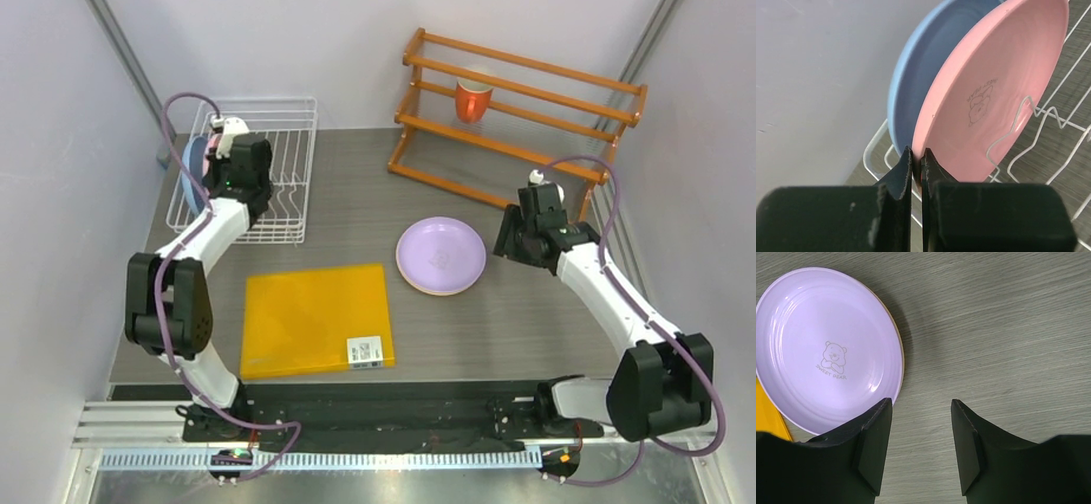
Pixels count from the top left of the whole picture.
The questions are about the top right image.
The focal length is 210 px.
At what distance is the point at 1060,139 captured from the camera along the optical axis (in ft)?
0.876

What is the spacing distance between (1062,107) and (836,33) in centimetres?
33.0

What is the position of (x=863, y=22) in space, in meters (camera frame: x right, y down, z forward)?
(-0.091, -0.159, 0.310)

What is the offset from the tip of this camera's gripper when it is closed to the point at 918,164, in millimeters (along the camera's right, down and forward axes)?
(0, 4, -28)

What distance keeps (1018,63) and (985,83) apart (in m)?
0.041

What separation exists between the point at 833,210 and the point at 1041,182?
29.0 centimetres

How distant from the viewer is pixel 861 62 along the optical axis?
1.107 ft

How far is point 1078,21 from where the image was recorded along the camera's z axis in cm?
30.0

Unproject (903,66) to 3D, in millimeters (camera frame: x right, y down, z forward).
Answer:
(-16, -49, 166)

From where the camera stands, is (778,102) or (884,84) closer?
(778,102)

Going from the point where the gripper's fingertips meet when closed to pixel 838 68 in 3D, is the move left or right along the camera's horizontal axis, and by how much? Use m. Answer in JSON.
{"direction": "left", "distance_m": 0.128}

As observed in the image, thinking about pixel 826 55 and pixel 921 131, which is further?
pixel 826 55

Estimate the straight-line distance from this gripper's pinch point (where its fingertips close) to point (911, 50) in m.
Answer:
0.081

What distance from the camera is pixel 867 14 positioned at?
30.8 centimetres

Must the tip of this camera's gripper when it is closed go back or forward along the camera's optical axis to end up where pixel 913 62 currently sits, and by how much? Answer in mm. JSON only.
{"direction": "forward", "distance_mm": 24}

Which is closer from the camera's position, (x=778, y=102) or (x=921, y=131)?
(x=921, y=131)

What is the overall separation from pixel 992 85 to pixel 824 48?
24.3 centimetres

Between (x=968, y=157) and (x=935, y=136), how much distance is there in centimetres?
6.3

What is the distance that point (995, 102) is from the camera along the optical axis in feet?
0.616

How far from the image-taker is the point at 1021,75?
18.8 cm

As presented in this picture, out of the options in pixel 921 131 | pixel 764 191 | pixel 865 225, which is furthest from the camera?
pixel 764 191

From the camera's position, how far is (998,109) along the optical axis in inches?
7.69

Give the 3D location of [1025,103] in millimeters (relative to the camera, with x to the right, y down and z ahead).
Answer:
(105, -24, 212)

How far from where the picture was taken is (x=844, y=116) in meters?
0.363

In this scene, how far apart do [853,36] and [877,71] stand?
2.87 inches

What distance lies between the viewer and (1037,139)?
28.0 cm

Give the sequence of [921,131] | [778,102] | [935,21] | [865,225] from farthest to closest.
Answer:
[778,102] > [935,21] > [921,131] > [865,225]
